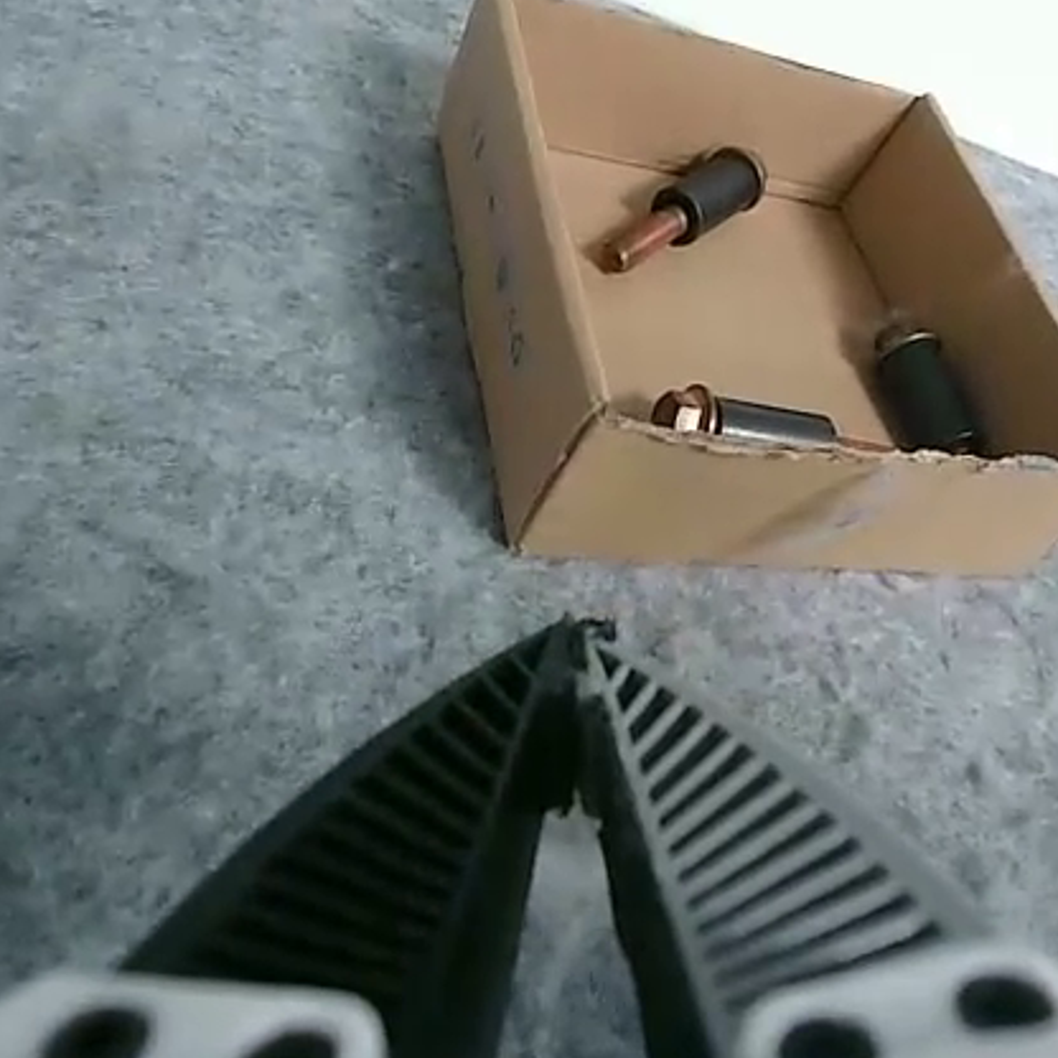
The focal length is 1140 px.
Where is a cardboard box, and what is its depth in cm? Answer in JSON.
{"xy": [499, 283], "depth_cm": 26.6}
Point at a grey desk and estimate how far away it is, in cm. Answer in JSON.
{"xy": [90, 459], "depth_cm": 22.2}
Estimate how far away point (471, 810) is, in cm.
9.8
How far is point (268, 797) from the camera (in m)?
0.20
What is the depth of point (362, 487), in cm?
24.4
